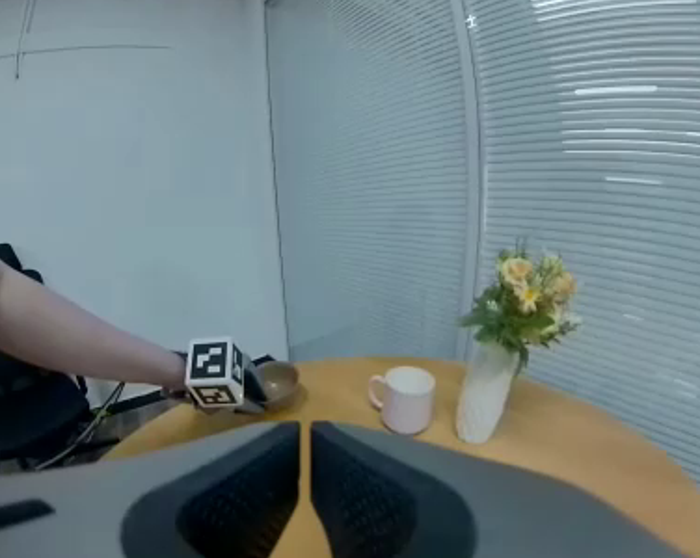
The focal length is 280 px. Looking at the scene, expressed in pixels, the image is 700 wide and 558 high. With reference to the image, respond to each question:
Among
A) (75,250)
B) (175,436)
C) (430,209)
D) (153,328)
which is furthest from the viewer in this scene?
(153,328)

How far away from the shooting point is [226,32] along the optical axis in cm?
126.4

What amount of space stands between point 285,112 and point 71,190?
1.159 meters

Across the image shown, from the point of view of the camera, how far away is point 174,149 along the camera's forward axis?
1220 millimetres

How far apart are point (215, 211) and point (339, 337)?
3.138 feet

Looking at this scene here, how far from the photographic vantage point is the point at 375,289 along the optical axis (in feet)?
3.555

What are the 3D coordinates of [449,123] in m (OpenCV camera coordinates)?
(0.292, -0.437, 0.735)

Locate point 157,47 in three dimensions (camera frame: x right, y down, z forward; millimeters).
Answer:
(-1004, -1306, 1055)

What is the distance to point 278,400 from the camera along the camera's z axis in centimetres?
48.0

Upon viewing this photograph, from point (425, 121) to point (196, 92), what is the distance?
1.280 meters

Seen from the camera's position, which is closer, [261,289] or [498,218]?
[498,218]

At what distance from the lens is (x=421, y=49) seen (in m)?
0.719

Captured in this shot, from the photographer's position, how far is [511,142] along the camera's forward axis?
0.644 metres

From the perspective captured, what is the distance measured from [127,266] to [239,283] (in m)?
0.628

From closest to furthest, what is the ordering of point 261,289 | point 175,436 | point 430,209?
point 175,436 < point 430,209 < point 261,289

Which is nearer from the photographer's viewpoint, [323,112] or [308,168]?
[323,112]

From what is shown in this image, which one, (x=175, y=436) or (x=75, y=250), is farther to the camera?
(x=75, y=250)

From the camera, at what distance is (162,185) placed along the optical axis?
121.7cm

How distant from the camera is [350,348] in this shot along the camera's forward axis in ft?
4.148

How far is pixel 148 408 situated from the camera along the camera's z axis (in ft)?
4.278

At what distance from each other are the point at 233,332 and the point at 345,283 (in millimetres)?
826

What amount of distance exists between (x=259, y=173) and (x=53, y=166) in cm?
112.0

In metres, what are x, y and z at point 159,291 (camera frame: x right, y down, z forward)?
(-1.015, 0.064, 1.284)
